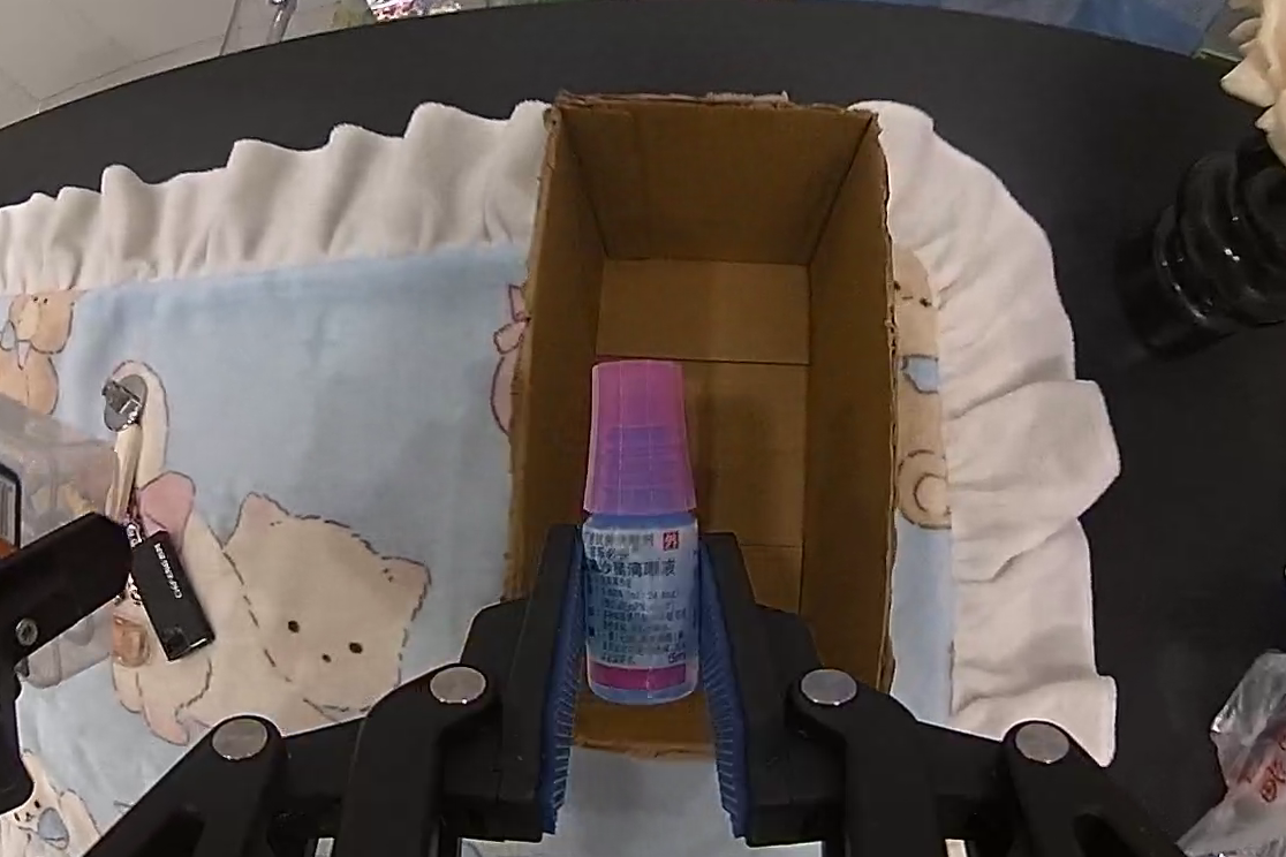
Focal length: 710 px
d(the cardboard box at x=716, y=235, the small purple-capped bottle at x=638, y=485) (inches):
8
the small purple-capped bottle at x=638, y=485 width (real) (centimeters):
2
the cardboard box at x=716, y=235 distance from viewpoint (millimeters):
309
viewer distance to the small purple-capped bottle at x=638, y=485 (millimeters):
115
